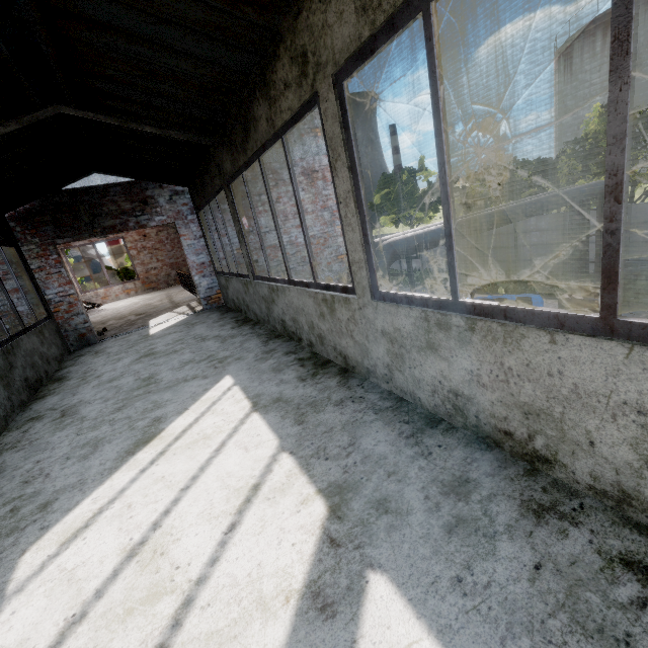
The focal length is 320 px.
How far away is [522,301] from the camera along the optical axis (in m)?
8.63

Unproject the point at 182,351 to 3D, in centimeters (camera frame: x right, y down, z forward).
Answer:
(-227, 45, 520)

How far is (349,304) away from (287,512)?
5.51ft

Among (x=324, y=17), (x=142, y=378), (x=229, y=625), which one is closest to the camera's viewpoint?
(x=229, y=625)

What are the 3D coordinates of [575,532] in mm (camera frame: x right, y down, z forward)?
(1072, 887, 1381)

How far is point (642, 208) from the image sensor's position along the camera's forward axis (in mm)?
15641

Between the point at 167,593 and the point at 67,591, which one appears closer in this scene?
the point at 167,593

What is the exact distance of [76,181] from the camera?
21.9 ft

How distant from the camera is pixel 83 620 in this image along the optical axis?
1479mm

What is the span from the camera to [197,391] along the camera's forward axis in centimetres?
361

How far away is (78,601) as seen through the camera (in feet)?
5.14

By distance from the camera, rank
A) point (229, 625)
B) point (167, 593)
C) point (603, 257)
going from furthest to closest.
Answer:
point (167, 593) > point (229, 625) > point (603, 257)

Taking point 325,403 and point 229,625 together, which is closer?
point 229,625

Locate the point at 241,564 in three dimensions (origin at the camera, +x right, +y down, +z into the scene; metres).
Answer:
(-0.40, 1.16, 1.57)

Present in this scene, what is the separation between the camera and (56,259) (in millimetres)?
6715

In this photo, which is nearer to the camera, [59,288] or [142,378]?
[142,378]

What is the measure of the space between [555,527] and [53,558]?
104 inches

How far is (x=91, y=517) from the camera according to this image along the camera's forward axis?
82.3 inches

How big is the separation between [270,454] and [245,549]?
70 cm

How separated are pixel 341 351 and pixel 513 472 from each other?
187cm

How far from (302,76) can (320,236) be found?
23.4 feet

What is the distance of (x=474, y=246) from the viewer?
24188mm

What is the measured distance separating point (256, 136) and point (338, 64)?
1.63 metres
